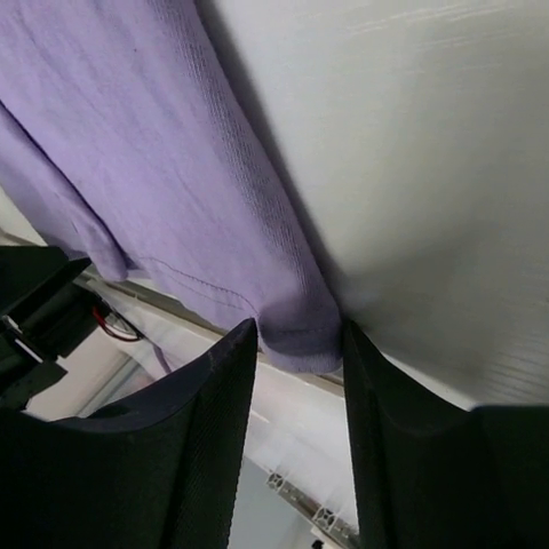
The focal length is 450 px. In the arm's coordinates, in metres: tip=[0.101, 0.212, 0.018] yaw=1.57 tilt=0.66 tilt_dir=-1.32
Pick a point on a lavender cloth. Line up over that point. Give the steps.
Lavender cloth: at (98, 109)
Spot straight below the gripper: (299, 328)
Gap right in the image ≈ -0.074 m
Gap up in the image ≈ 0.051 m
Image right, in the arm's axes = (cos(yaw), sin(yaw)) = (cos(1.57), sin(1.57)) = (0.001, 1.000)
Image up, in the arm's axes = (-sin(yaw), cos(yaw)) = (-1.000, 0.001)
Move = gap right · image right + gap up · image up = -0.074 · (0.001, 1.000) + 0.051 · (-1.000, 0.001) = (-0.051, -0.074) m
Target = tip + move = (0.101, 0.212) + (-0.051, -0.074) = (0.050, 0.138) m
Distance to move = √((-0.051)² + (-0.074)²) = 0.090 m
Lined up to begin with (within 0.02 m)? 0.090 ≥ 0.02, so no
